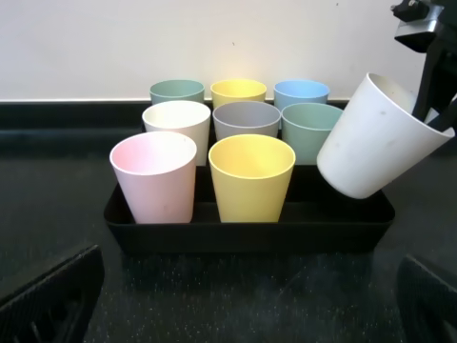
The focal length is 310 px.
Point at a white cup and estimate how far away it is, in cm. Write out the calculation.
Pixel: (381, 138)
Edges: (339, 118), (411, 166)
Span in pixels = sqrt((411 - 339)^2 + (166 - 118)^2) = 87 px
True span: about 6.2 cm
Distance = focal length * true span / span in pixels = 310 * 6.2 / 87 = 22.1 cm
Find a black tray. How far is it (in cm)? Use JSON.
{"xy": [249, 234], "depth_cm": 27.0}
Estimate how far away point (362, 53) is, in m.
0.455
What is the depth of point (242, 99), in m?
0.394
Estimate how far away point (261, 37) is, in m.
0.440
